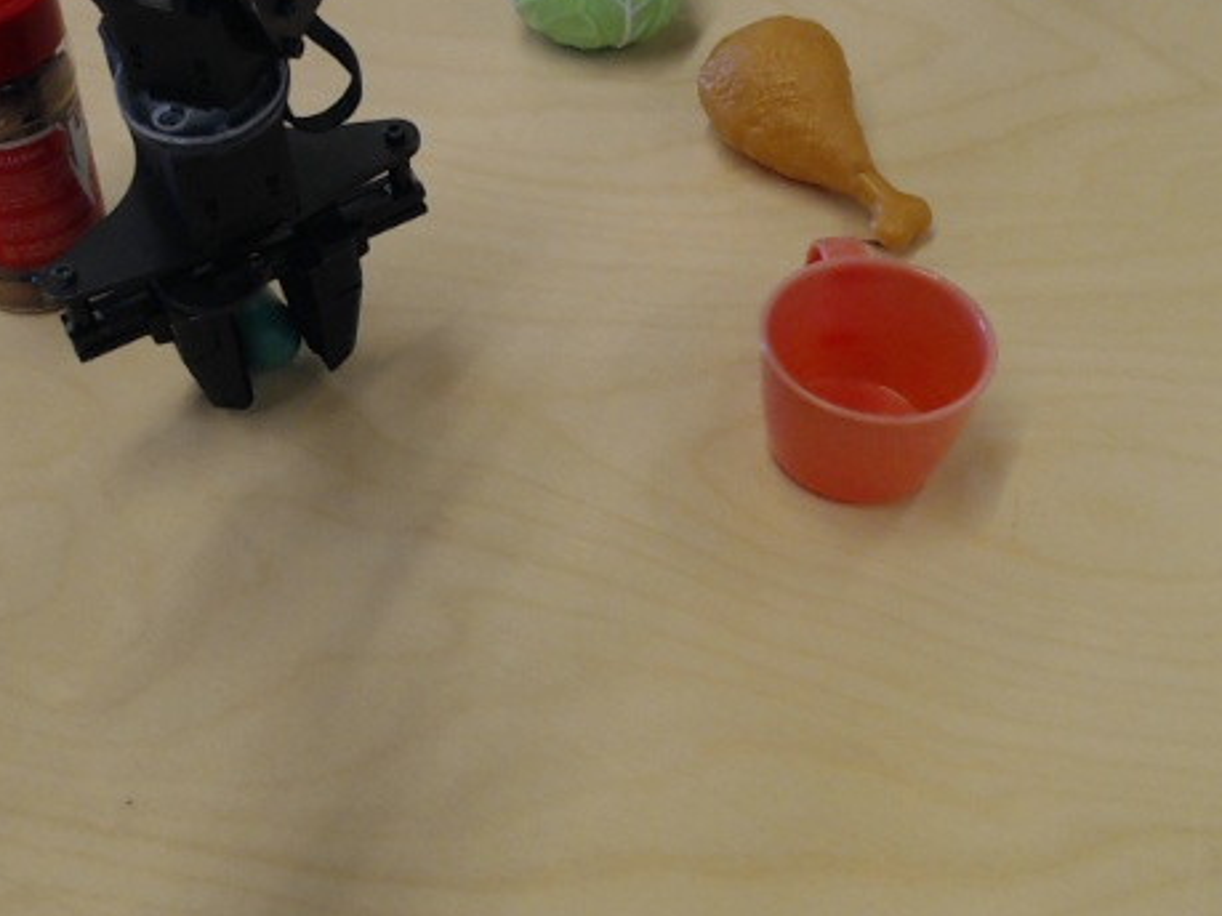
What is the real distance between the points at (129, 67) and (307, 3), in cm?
4.2
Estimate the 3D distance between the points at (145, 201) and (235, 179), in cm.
3.7
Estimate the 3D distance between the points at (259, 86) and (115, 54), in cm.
3.9
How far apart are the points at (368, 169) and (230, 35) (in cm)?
7.7
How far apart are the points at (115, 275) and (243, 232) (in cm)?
3.3
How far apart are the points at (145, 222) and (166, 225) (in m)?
0.006
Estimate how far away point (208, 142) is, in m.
0.361
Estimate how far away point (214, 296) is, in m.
0.425
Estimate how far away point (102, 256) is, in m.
0.403
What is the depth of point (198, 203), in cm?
38.6
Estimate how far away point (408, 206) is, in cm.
43.7
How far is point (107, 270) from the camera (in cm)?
40.1
